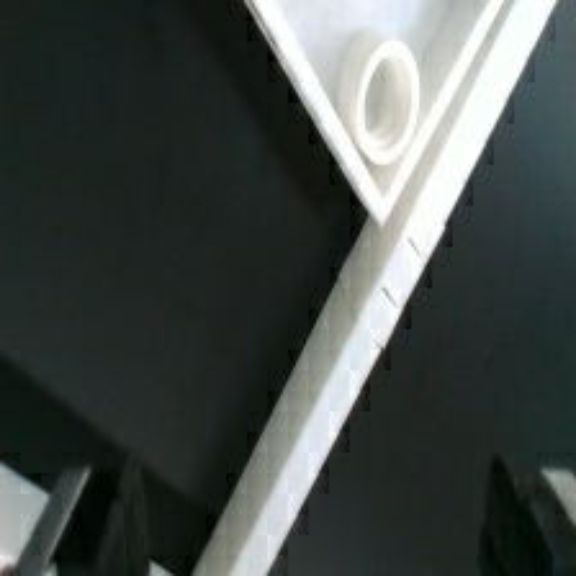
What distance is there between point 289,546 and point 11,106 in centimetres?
22.1

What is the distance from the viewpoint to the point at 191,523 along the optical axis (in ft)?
0.853

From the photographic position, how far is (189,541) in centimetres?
26.3

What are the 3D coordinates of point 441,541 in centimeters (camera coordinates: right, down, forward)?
(12.2, 11.9, 33.5)

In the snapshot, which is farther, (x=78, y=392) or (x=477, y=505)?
(x=477, y=505)

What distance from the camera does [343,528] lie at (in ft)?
0.983

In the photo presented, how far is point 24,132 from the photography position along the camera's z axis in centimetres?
18.1

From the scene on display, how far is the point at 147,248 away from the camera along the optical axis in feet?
0.688

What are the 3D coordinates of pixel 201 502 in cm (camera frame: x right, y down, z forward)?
(-5.7, 7.8, 25.9)

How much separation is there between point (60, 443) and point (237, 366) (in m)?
0.098

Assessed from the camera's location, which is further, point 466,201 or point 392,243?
point 466,201

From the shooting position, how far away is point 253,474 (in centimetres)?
25.2

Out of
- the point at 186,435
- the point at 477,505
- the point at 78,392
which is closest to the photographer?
the point at 78,392

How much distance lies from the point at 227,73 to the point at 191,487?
14.4 centimetres

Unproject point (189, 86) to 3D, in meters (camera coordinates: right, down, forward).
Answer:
(-0.050, -0.054, 0.196)

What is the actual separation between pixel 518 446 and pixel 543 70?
172 mm

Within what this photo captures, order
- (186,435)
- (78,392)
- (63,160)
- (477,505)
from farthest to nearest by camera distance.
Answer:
(477,505) > (186,435) > (78,392) > (63,160)

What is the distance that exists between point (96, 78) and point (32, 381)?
9.6cm

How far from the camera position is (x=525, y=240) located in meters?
0.282

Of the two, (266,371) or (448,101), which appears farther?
(266,371)

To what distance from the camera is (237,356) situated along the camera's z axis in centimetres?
24.0

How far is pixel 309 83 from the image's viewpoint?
7.12 inches

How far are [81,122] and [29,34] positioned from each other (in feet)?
0.090
